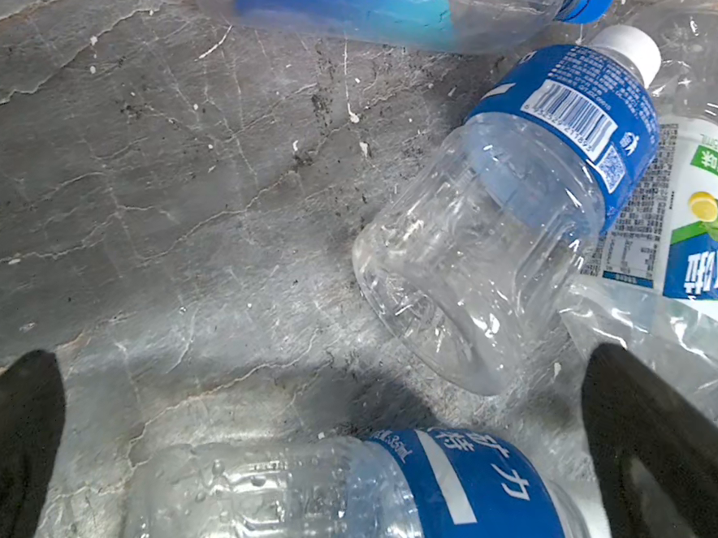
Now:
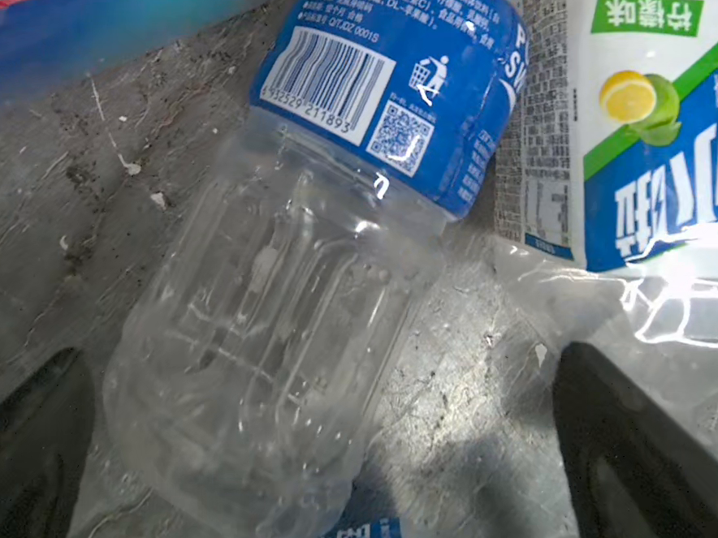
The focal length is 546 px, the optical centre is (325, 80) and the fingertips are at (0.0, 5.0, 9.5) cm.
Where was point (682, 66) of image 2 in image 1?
out of view
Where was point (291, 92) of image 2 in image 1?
[552, 114]
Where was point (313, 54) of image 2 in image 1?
[567, 99]
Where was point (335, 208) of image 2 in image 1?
[565, 194]
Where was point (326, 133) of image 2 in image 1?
[576, 147]
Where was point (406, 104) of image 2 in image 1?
[618, 151]
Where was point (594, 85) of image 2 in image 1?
[686, 193]
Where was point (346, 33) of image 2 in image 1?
[591, 97]
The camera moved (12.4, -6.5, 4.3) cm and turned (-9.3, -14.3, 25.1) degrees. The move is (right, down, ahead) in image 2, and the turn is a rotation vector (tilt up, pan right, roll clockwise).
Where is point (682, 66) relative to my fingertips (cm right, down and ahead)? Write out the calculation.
Match in image 1: out of view, so can't triangulate
Estimated depth ~ 12.5 cm
Right of the camera = (x - centre x) * depth / focal length = (682 - 325) * 12.5 / 546 = 8.2 cm
Down from the camera = (y - centre y) * depth / focal length = (66 - 80) * 12.5 / 546 = -0.3 cm
From the fingertips = (right, down, depth) - fingertips = (8.2, -0.3, 12.5) - (0.0, 5.0, 9.5) = (8.2, -5.3, 3.0) cm
Is that point where the fingertips would close? no
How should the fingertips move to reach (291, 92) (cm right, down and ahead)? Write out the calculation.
Match in image 1: (552, 114)
Lens distortion: small
Corrected for the turn = (552, 114) rotated by (9.3, 14.3, -25.1) degrees = (707, -124)
Shift in x = 707 - 291 = 416 px
Pixels from centre = 707 - 325 = 382 px
Depth = (focal length * move right - pixels from centre * move ahead) / shift = (546 * 12.4 - 382 * 4.3) / 416 = (6770.4 - 1642.6) / 416 = 5127.8 / 416 = 12.3 cm
Right of the camera = (x - centre x) * depth / focal length = (291 - 325) * 12.3 / 546 = -0.8 cm
Down from the camera = (y - centre y) * depth / focal length = (92 - 80) * 12.3 / 546 = 0.3 cm
From the fingertips = (right, down, depth) - fingertips = (-0.8, 0.3, 12.3) - (0.0, 5.0, 9.5) = (-0.8, -4.7, 2.8) cm
Is that point where the fingertips would close? no
